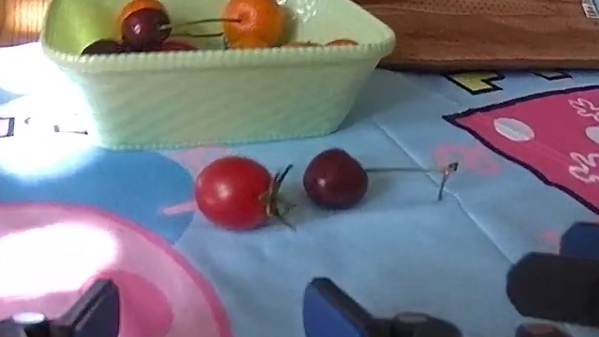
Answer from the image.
The cherry doesn't move. Which way, right or left, does the tomato at column 234, row 192 need to travel in the image to reach it? right
With the cherry as the goal, is the required motion of the dish at column 222, row 82 to the left or to the right in the image? right
To drag the dish at column 222, row 82 across to the cherry, does it go up or down in the image? down
To bring the dish at column 222, row 82 over to the tomato at column 234, row 192, does the robot need to move it down or up in the image? down
